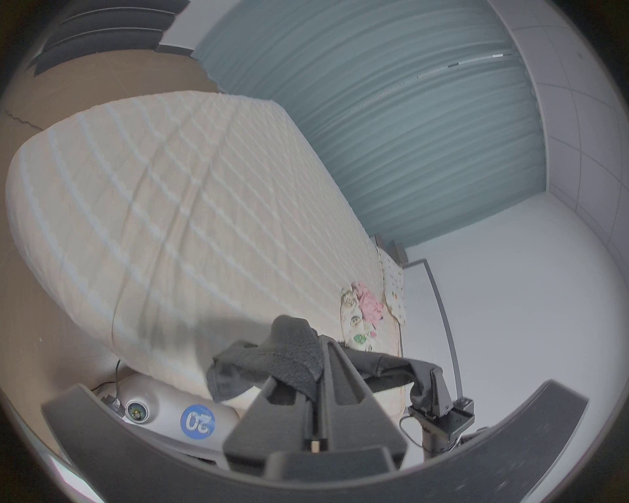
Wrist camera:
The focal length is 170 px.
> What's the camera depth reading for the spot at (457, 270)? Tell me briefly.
137.8 centimeters, roughly.
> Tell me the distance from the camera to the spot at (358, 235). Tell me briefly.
The spot at (358, 235) sits about 131.0 centimeters away.
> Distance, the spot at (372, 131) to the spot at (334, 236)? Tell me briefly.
Straight line: 113.2 centimeters.
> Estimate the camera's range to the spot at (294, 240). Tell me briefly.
Depth: 57.2 centimeters.
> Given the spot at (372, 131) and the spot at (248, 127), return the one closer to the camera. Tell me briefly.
The spot at (248, 127), by the look of it.
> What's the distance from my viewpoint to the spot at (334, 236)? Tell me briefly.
It's 89.2 centimeters away.
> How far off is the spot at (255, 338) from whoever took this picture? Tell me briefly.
Approximately 32.4 centimeters.
